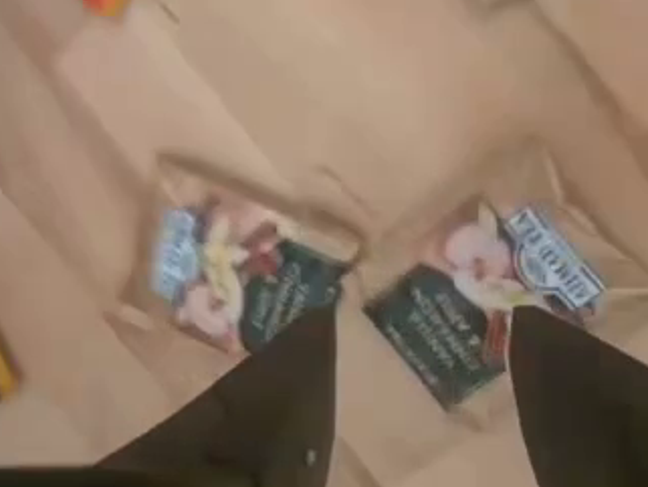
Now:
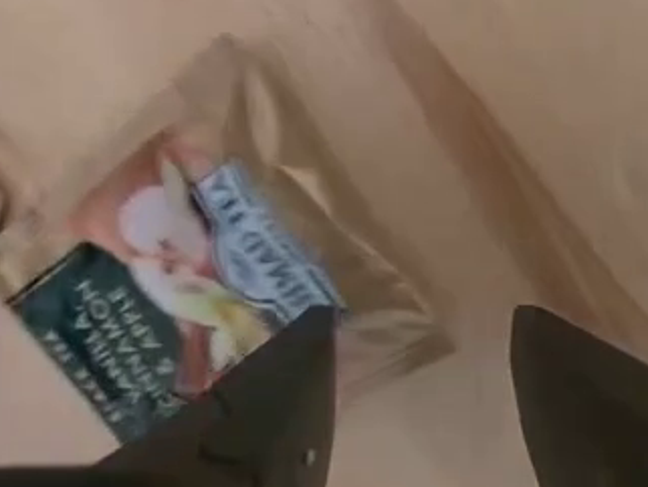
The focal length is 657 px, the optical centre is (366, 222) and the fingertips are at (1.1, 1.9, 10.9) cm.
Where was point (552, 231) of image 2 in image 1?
out of view
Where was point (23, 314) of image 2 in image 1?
[372, 315]
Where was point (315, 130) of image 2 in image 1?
[573, 184]
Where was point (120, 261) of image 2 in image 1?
[444, 274]
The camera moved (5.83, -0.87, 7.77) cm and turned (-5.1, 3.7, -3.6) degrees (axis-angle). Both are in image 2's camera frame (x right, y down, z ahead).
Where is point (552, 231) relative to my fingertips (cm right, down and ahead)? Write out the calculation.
Same point in image 1: out of view, so can't triangulate
Depth ≈ 10.8 cm
Right of the camera = (x − centre x) × depth ÷ focal length = (552 − 366) × 10.8 ÷ 657 = 3.1 cm
Down from the camera = (y − centre y) × depth ÷ focal length = (231 − 222) × 10.8 ÷ 657 = 0.1 cm
From the fingertips = (right, down, depth) − fingertips = (3.1, 0.1, 10.8) − (1.1, 1.9, 10.9) = (2.0, -1.8, -0.1) cm
If I closed now, would that point be between the fingertips? maybe
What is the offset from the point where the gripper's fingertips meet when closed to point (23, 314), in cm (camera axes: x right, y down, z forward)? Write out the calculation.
Same point in image 1: (372, 315)
Lens distortion: small
Corrected for the turn = (372, 315) rotated by (5.1, -3.7, 3.6) degrees = (326, 255)
Parallax in x = 326 − 23 = 303 px
Pixels from centre = 326 − 366 = -40 px
Depth = (focal length × move right − pixels from centre × move ahead) ÷ parallax = (657 × 5.83 − (-40) × 7.77) ÷ 303 = (3830.31 − (-310.8)) ÷ 303 = 4141.11 ÷ 303 = 13.7 cm
Right of the camera = (x − centre x) × depth ÷ focal length = (23 − 366) × 13.7 ÷ 657 = -7.2 cm
Down from the camera = (y − centre y) × depth ÷ focal length = (314 − 222) × 13.7 ÷ 657 = 1.9 cm
From the fingertips = (right, down, depth) − fingertips = (-7.2, 1.9, 13.7) − (1.1, 1.9, 10.9) = (-8.3, 0.0, 2.8) cm
If I closed now, would that point be between the fingertips? no
